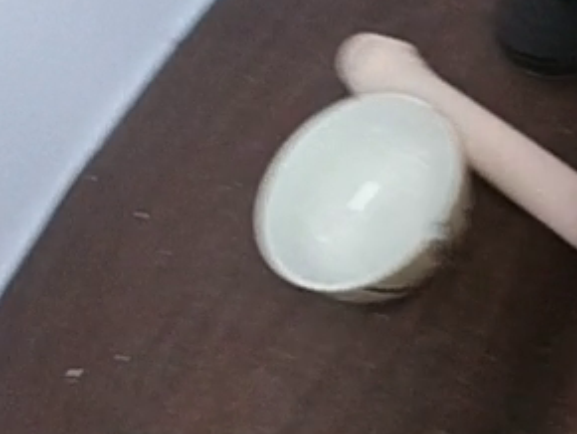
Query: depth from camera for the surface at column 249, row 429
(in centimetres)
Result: about 38.8 centimetres
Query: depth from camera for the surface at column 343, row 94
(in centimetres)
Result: about 48.0 centimetres
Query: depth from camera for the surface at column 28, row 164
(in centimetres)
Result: about 63.5 centimetres
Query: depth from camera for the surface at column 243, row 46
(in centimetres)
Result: about 58.6 centimetres
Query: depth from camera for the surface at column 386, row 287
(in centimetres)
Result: about 31.8 centimetres
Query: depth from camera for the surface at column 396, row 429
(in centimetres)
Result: about 33.5 centimetres
